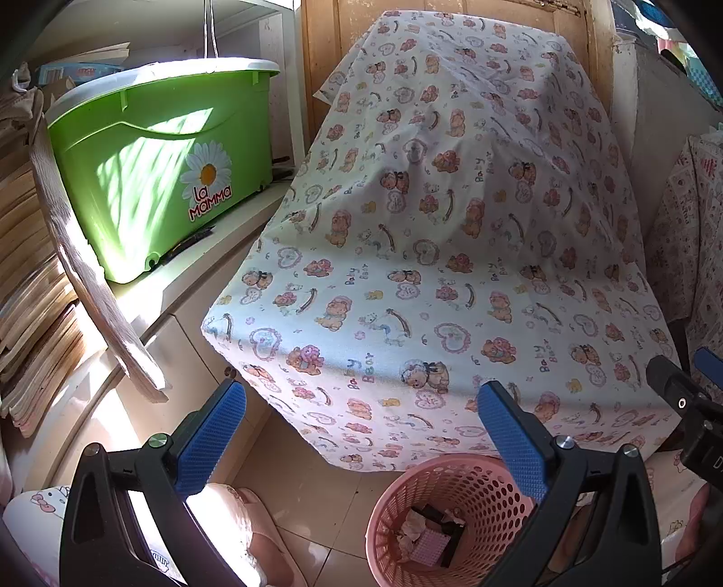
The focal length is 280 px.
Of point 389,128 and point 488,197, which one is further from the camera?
point 389,128

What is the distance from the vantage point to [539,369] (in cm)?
19.8

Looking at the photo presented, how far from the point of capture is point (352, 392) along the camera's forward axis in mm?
229

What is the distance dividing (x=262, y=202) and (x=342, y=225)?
0.744 feet

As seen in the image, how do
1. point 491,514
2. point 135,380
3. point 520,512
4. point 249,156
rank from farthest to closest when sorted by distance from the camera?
1. point 249,156
2. point 491,514
3. point 520,512
4. point 135,380

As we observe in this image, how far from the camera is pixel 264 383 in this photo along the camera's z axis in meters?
0.279

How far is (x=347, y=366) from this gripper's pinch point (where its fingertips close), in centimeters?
8.9

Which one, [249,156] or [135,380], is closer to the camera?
[135,380]

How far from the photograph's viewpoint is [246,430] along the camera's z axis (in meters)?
0.500

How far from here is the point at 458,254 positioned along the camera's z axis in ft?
1.057

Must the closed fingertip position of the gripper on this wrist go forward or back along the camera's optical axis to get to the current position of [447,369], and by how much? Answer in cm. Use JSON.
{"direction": "forward", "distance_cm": 7.8}

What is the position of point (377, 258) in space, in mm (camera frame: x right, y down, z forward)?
(22, -52, 331)

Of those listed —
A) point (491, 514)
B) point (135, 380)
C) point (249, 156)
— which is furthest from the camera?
point (249, 156)

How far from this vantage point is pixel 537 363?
20.3 cm

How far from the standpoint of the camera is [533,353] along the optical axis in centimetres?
21.3

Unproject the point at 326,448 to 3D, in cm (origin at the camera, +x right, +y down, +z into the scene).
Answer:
(-5.2, 23.4, 39.7)

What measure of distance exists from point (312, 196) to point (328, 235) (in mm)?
90

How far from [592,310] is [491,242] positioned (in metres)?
0.157

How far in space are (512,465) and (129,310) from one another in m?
0.379

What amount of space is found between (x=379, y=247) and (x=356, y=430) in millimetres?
227

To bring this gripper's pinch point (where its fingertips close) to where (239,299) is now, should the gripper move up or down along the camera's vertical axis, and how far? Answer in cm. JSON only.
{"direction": "up", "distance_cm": 3.7}

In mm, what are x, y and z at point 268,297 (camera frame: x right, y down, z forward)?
(-98, -4, 287)

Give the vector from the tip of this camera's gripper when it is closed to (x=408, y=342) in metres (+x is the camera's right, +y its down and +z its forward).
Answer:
(0.043, 0.000, 0.104)

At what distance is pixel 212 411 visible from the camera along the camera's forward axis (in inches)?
3.20

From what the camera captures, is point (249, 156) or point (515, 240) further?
point (249, 156)

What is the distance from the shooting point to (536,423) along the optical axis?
70 mm

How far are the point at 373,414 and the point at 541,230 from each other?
0.993 ft
